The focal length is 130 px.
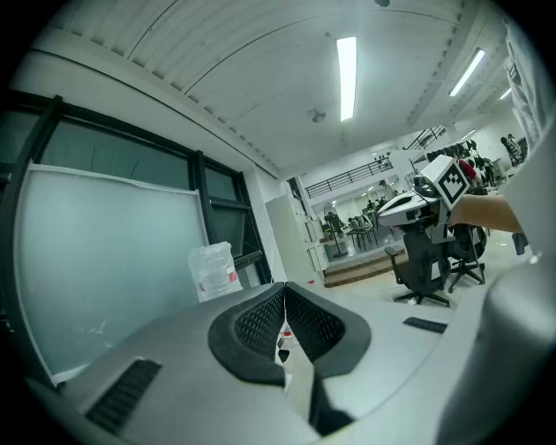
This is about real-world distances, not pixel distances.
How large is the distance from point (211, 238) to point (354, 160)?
9.13 meters

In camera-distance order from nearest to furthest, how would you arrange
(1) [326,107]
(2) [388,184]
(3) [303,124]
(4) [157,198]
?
(4) [157,198]
(1) [326,107]
(3) [303,124]
(2) [388,184]

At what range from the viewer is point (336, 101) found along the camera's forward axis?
1.49m

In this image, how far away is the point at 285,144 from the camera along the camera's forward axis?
234.2 cm

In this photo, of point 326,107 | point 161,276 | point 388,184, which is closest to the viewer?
point 161,276

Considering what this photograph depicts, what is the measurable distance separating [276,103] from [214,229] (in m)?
1.77

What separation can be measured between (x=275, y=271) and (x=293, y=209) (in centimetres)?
103.4

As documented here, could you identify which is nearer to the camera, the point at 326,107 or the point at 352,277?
the point at 326,107

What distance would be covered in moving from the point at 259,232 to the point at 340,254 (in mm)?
2322

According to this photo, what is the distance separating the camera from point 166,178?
115.6cm

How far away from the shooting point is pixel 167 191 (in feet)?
3.47

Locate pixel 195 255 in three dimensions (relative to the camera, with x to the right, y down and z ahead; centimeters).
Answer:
(-48.4, 19.6, 70.6)

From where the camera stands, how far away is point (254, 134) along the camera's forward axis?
1883mm

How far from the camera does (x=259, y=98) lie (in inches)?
49.67

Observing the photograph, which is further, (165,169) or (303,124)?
(303,124)

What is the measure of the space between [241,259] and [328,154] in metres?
2.97

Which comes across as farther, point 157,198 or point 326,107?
point 326,107

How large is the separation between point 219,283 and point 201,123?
5.339 ft

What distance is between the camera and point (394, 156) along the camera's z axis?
5.76 metres

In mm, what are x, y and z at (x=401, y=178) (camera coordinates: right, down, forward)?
(6770, -2365, 5475)

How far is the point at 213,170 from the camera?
187.6 centimetres

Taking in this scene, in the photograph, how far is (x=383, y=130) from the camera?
2.19 m

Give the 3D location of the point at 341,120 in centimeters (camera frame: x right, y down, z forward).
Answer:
(88.3, -143.6, 148.7)
